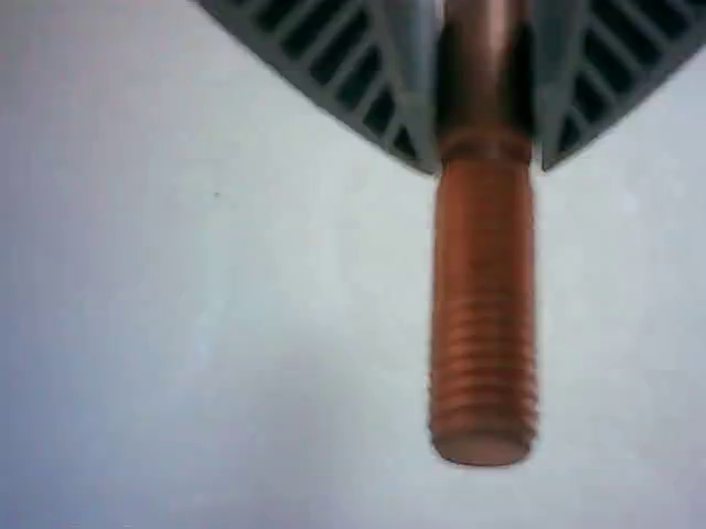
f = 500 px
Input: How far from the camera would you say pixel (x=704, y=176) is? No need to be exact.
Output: Approximately 17 centimetres.
